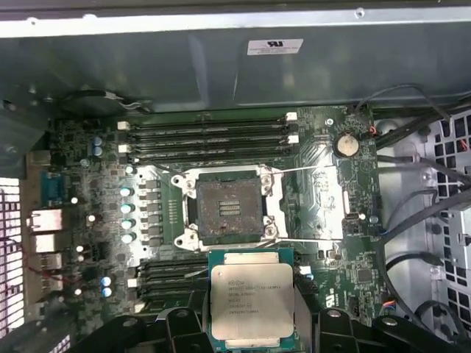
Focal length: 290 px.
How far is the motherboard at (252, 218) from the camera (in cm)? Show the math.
True size: about 28.6 cm
Edges: (72, 226), (380, 213)
Apparent size = sqrt((380 - 72)^2 + (226 - 213)^2) = 308 px
Depth = focal length * true size / apparent size = 290 * 28.6 / 308 = 26.9 cm
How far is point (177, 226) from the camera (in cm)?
26.7
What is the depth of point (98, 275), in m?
0.261
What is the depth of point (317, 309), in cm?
11.6
